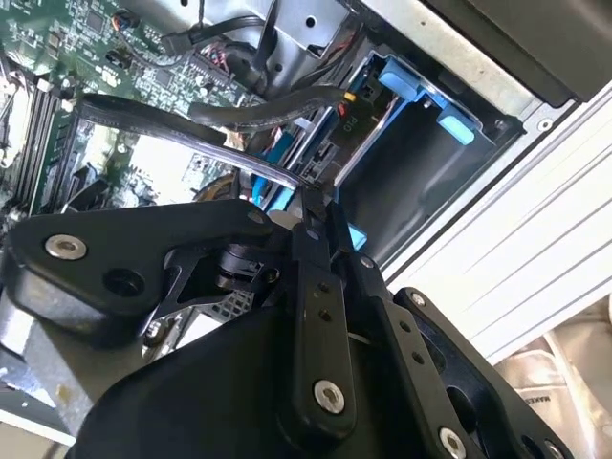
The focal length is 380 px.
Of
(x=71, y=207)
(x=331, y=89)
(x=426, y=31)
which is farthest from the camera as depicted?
(x=71, y=207)

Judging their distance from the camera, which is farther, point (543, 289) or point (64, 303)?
point (543, 289)

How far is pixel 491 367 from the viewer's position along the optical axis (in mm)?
95

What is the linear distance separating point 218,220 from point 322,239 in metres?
0.035

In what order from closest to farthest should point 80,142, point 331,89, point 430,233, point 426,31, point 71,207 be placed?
point 426,31 → point 331,89 → point 430,233 → point 71,207 → point 80,142

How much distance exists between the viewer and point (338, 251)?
127mm

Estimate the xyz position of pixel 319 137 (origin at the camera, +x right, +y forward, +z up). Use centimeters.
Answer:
(0.7, 18.0, 4.4)

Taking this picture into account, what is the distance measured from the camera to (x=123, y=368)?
0.066 metres

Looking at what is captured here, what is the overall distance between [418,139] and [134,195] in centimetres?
25.9

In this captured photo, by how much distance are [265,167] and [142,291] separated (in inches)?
3.51

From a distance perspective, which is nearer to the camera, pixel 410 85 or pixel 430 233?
pixel 410 85

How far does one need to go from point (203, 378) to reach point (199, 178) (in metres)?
0.295

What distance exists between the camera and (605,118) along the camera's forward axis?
296mm

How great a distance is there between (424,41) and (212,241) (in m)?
0.102

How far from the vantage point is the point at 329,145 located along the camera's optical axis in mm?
176

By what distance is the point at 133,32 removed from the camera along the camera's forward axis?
0.916 feet

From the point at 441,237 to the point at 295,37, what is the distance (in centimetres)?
12.8

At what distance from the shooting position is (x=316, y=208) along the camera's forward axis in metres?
0.136

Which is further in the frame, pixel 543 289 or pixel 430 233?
pixel 543 289

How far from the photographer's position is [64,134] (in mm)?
316

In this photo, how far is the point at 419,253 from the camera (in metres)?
0.184

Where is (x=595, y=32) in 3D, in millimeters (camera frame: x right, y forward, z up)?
(97, 126, 66)

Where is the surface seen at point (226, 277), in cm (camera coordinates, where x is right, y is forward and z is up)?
(-2.2, 10.5, -1.4)
